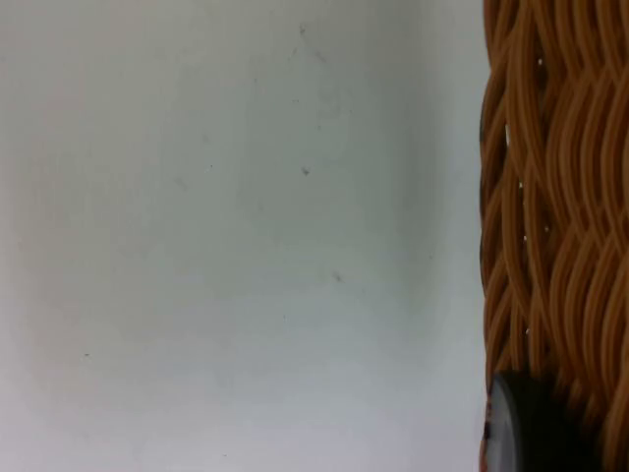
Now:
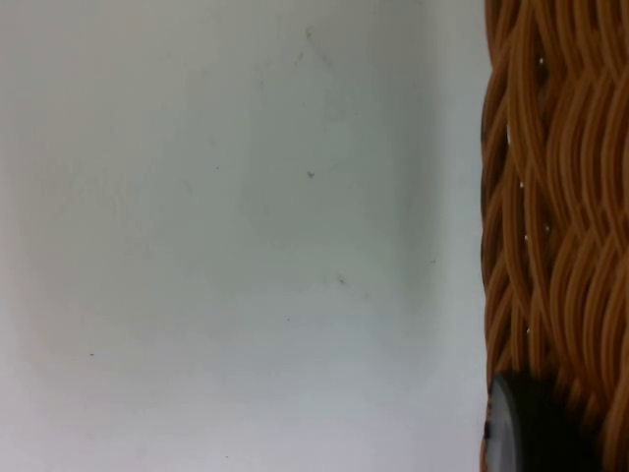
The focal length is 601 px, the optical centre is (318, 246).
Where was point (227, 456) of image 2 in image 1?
[224, 457]
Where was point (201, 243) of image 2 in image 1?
[196, 242]
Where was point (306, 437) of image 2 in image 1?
[304, 437]
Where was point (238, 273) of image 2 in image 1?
[233, 272]
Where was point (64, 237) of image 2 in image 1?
[57, 237]
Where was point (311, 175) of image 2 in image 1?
[306, 173]
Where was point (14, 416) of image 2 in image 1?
[7, 419]
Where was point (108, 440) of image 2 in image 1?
[103, 442]
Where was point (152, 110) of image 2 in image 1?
[145, 108]
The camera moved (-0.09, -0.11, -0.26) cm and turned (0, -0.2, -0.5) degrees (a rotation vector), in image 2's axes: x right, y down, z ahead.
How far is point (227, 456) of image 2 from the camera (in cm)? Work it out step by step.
Same point in image 1: (224, 457)
Lens distortion: small
Without the rotation = (224, 457) rotated by (0, 0.2, 0.5) degrees = (224, 456)
Parallax in x = 224 - 227 = -3 px, too small to triangulate
Depth: about 29.5 cm
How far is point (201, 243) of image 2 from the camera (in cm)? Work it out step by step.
Same point in image 1: (196, 242)
Lens distortion: small
Without the rotation = (196, 242) rotated by (0, 0.2, 0.5) degrees = (198, 241)
Parallax in x = 198 - 201 = -3 px, too small to triangulate
Depth: about 28.6 cm
